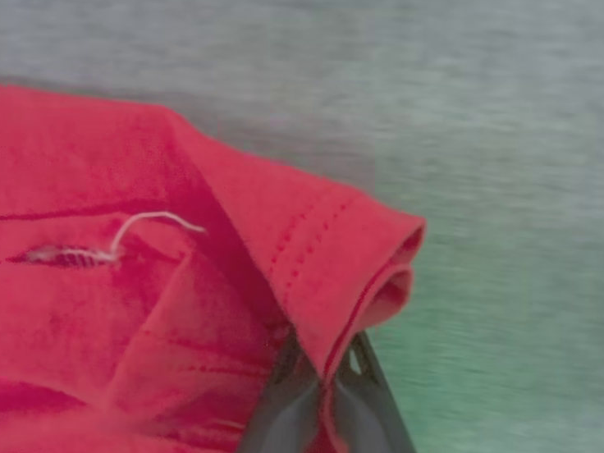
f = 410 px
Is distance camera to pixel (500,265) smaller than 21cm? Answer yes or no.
yes

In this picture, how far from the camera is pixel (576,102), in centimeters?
around 10.8cm

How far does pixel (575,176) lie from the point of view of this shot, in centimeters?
around 10.9cm

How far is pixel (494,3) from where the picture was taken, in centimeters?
around 10.9cm

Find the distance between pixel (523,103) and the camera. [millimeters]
around 109mm

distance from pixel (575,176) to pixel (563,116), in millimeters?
around 17mm

